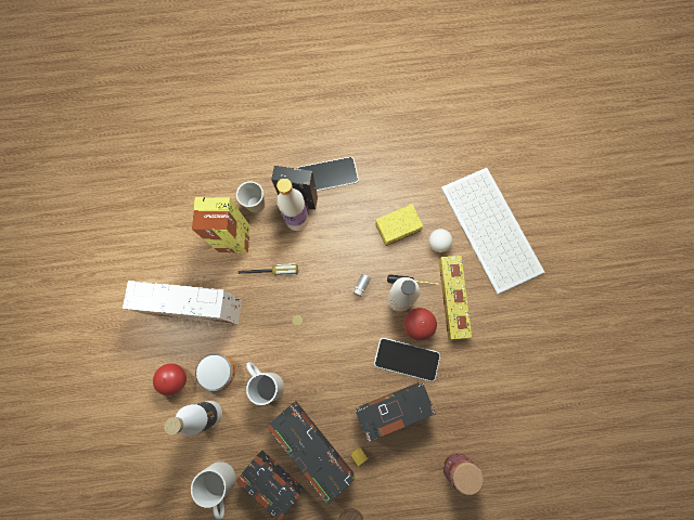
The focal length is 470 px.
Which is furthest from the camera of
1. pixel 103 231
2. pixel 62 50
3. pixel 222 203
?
pixel 62 50

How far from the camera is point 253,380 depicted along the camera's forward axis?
104.1cm

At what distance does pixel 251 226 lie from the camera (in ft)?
3.93

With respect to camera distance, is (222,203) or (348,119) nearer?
(222,203)

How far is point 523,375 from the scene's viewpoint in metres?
1.11

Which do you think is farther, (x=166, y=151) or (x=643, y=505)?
(x=166, y=151)

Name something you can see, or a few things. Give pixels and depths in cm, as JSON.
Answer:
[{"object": "box", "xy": [395, 412], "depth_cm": 100.6}, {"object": "ball", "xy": [440, 241], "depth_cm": 112.6}]

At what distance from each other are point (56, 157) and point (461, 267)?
3.554 feet

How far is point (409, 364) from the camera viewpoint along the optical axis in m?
1.11

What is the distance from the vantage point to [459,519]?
3.422ft

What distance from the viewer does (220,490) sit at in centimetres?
105.9

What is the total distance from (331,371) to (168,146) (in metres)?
0.72

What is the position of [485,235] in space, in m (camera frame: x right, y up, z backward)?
(0.342, 0.060, -1.171)

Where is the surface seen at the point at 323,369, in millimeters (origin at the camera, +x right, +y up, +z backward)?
(-55, -260, -1118)

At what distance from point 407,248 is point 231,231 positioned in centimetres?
43.2

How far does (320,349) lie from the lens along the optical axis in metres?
1.13

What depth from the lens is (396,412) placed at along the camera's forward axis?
1.01 metres

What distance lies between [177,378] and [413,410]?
1.733 feet
